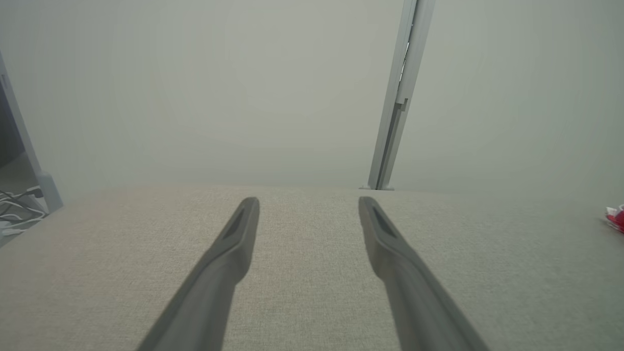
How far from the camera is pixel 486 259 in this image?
279mm

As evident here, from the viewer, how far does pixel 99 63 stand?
0.59 metres

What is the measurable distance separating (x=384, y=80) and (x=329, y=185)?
32.9 cm

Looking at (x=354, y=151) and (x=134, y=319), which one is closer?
(x=134, y=319)

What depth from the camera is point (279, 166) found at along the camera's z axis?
732mm

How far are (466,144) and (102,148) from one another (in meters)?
1.04

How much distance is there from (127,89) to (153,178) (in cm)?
25.0

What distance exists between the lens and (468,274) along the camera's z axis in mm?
255

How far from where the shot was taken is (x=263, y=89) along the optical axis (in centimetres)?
64.3

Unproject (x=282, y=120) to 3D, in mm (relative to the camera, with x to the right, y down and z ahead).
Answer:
(-78, -147, 678)

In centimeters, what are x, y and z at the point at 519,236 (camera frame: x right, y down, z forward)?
(28.8, 8.5, 33.0)

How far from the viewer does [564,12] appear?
1.935 feet

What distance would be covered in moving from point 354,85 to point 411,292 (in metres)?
0.65

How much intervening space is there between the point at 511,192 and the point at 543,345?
0.78 m

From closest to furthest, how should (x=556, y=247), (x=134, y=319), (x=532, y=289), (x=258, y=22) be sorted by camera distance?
(x=134, y=319)
(x=532, y=289)
(x=556, y=247)
(x=258, y=22)

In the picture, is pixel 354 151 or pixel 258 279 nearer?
pixel 258 279

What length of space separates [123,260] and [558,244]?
0.54 m

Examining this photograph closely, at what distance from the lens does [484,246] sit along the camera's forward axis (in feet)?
0.99

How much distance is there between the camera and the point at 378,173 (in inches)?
30.00

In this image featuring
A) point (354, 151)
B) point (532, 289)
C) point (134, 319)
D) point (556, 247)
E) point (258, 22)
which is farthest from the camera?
point (354, 151)

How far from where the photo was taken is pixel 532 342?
190 mm

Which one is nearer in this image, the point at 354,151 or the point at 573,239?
the point at 573,239

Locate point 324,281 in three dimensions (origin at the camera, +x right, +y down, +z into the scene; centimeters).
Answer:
(1.3, 10.4, 23.7)
